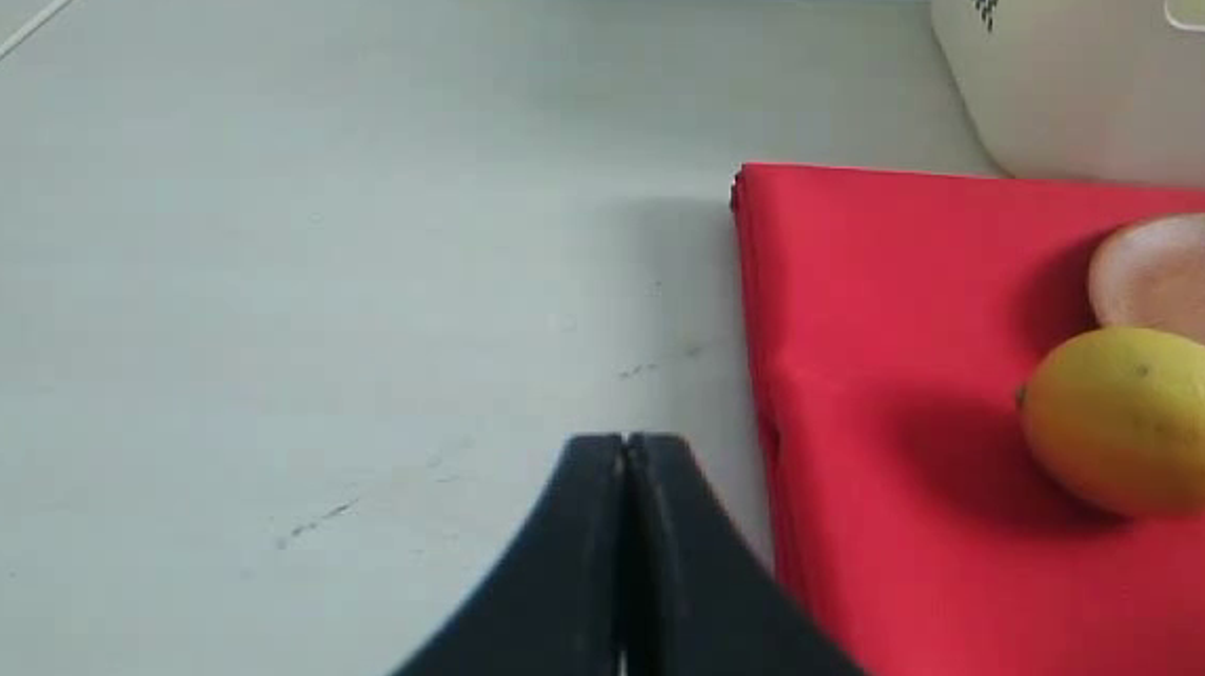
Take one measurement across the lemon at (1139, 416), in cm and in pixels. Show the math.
Actual size ~ 5.5 cm
Edges: (1139, 329), (1139, 514)
Size in pixels = 514 - 329 = 185 px
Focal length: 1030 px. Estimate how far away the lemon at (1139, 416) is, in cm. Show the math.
Distance = focal length * actual size / size in pixels = 1030 * 5.5 / 185 = 30.6 cm
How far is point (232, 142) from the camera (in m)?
0.512
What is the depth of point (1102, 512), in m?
0.312
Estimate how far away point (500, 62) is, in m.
0.587
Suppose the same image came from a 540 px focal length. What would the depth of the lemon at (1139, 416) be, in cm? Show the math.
Distance = focal length * actual size / size in pixels = 540 * 5.5 / 185 = 16.1 cm
